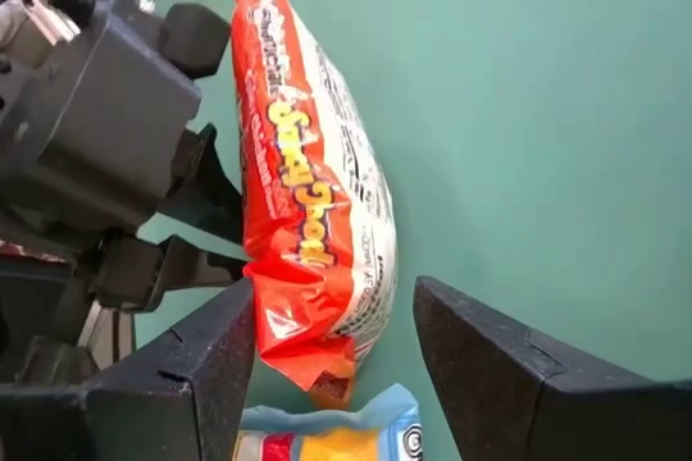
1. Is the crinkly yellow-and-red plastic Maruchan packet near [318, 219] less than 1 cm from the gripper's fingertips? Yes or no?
no
